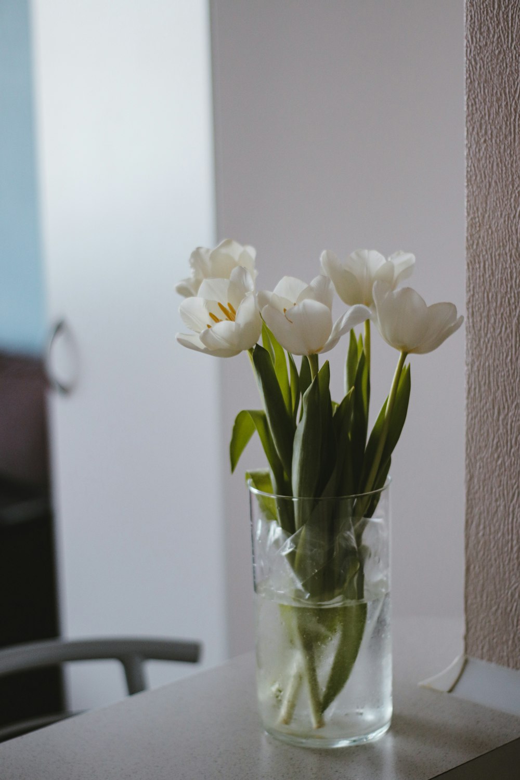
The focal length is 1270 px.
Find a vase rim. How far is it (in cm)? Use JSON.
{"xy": [320, 497], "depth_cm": 99.1}
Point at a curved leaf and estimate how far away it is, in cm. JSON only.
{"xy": [274, 406], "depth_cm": 100.8}
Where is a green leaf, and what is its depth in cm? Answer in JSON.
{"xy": [359, 419], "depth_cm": 102.5}
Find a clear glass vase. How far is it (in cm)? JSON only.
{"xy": [322, 618], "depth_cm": 97.9}
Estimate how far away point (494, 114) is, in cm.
107.4
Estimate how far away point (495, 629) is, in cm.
110.5
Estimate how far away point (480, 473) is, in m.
1.108
